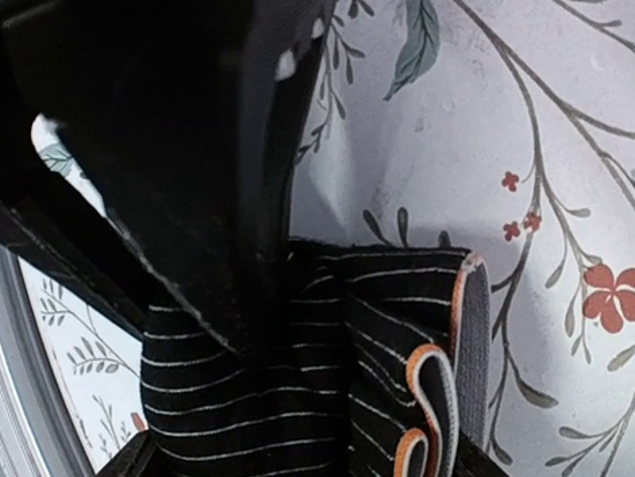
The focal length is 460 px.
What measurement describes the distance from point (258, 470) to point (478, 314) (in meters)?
0.053

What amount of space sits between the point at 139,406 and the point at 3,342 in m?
0.102

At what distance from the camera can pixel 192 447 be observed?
8.0 centimetres

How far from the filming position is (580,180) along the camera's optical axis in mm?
86

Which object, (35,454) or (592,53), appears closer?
(592,53)

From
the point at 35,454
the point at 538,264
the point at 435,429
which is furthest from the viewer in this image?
the point at 35,454

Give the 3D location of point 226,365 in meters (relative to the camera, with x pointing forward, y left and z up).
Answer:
(0.083, 0.017, -0.024)

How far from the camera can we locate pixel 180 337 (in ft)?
0.263

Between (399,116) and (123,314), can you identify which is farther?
(399,116)

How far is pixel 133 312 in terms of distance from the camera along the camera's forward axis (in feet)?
0.249

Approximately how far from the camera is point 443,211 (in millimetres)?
99

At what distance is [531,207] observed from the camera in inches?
3.59

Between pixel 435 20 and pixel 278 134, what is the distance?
0.050m

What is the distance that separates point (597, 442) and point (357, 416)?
5.9 cm

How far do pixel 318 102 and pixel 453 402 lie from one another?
75 mm

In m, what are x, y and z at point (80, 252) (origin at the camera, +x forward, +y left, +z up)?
(0.060, 0.034, -0.002)

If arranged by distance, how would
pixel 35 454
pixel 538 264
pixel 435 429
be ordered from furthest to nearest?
pixel 35 454 → pixel 538 264 → pixel 435 429

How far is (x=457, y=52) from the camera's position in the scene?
95 millimetres

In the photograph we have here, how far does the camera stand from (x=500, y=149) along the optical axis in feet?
0.305

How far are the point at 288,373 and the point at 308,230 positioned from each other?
0.038 meters

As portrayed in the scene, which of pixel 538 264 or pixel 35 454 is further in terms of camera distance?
pixel 35 454

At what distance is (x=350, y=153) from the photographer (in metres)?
0.107

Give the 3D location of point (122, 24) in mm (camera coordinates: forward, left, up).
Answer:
(27, 13, 15)
